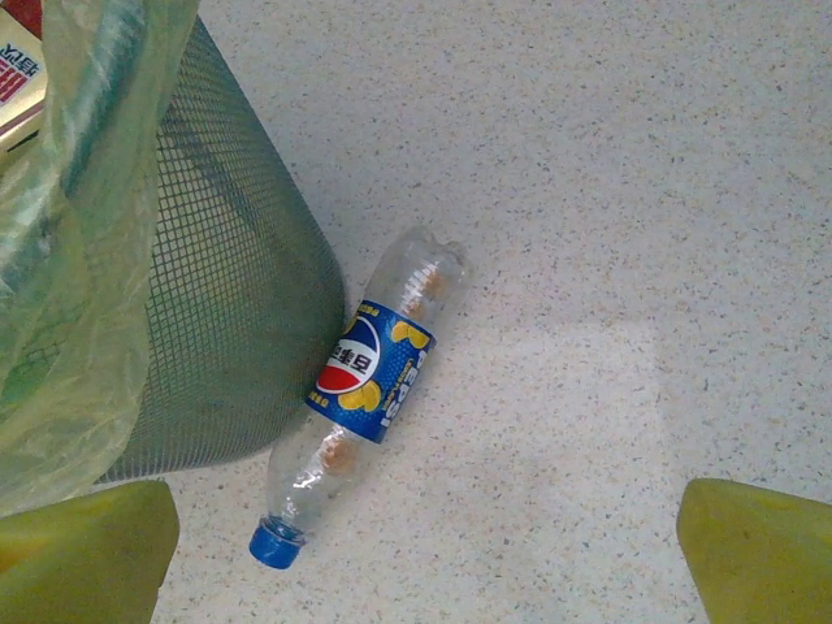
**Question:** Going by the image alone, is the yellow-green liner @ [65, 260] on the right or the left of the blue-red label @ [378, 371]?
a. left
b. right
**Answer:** a. left

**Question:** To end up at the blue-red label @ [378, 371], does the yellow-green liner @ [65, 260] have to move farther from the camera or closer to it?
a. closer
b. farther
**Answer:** b. farther

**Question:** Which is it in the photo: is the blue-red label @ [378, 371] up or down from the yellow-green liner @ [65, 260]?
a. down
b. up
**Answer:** a. down

